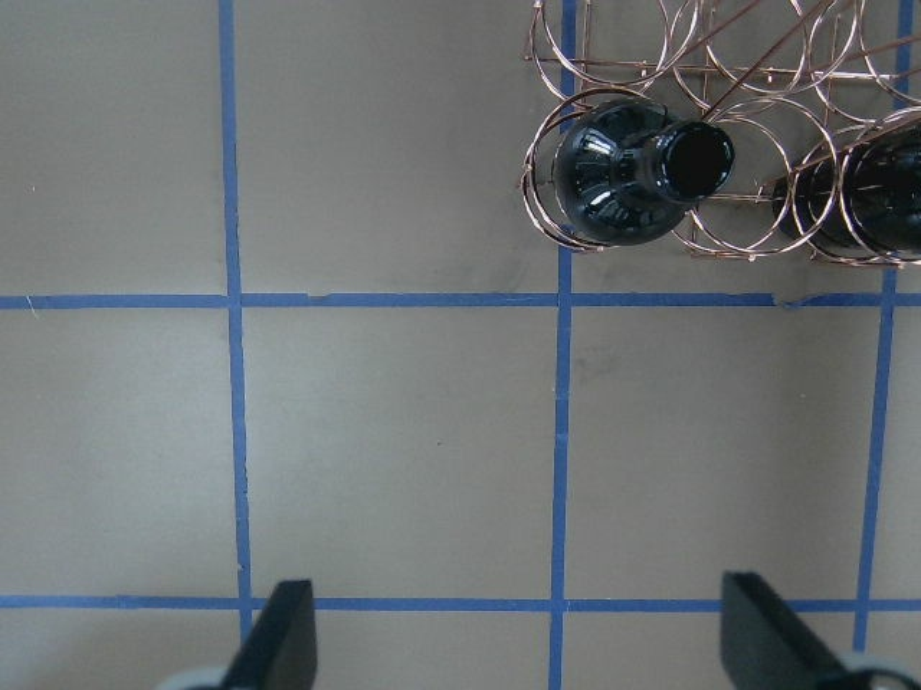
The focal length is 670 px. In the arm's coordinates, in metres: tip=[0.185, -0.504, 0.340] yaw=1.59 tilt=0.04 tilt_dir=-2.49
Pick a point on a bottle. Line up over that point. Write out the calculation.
Bottle: at (635, 166)
Going straight down, the gripper lands at: (491, 393)
Error right in the picture ≈ 0.059 m
Error up in the picture ≈ 0.126 m
Picture right, in the arm's axes = (cos(yaw), sin(yaw)) = (cos(1.59), sin(1.59)) = (-0.019, 1.000)
Picture up, in the arm's axes = (-sin(yaw), cos(yaw)) = (-1.000, -0.019)
Move = error right × picture right + error up × picture up = 0.059 × (-0.019, 1.000) + 0.126 × (-1.000, -0.019) = (-0.127, 0.057) m
Target = tip + move = (0.185, -0.504) + (-0.127, 0.057) = (0.058, -0.447) m
Length of the move = √((-0.127)² + 0.057²) = 0.139 m
Lined up before the move (within 0.02 m)? 0.139 ≥ 0.02, so no
